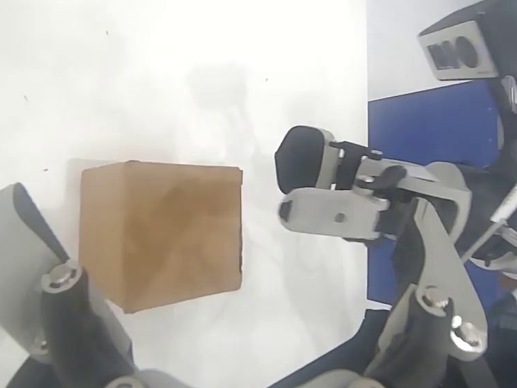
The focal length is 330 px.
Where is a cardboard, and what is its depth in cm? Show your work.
Pixel: (161, 231)
Edges: (160, 163), (160, 305)
Apparent size = 305 - 163 = 142 px
True size ≈ 7.7 cm
Distance from the camera = focal length · true size / apparent size = 330 · 7.7 / 142 = 17.9 cm
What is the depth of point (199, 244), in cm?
19.5
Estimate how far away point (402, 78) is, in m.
2.240
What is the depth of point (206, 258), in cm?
19.8
